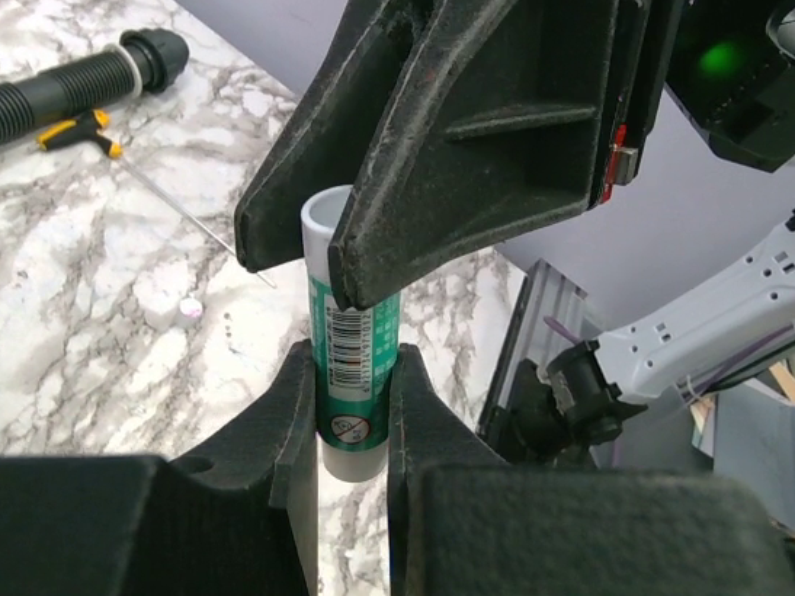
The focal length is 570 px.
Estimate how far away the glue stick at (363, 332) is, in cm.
12.2
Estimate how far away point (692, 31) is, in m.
0.203
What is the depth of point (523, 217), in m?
0.134
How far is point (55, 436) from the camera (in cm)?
40.0
